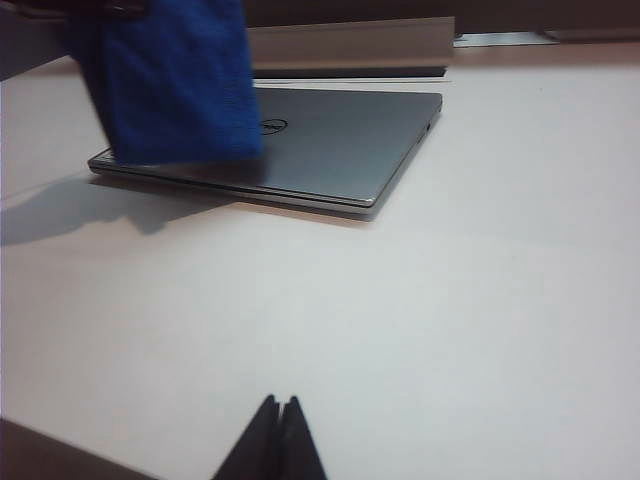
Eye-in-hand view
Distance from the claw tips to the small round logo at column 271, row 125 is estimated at 0.43 meters.
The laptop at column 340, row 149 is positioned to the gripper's right.
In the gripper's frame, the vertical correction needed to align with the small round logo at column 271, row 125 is 0.07 meters down.
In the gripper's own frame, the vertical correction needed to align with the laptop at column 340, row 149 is 0.07 meters down.
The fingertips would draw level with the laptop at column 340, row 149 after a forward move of 0.35 meters.
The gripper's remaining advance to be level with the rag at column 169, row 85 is 0.29 meters.
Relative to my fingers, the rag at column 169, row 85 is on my left.
